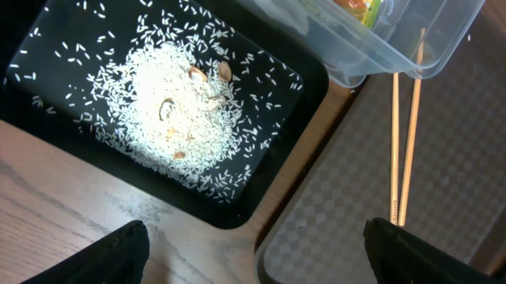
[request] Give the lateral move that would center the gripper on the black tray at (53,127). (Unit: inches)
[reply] left by 7.4 inches
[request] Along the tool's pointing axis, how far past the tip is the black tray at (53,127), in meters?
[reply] 0.148 meters
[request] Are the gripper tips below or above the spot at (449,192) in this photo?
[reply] below
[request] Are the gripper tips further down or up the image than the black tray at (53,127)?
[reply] down
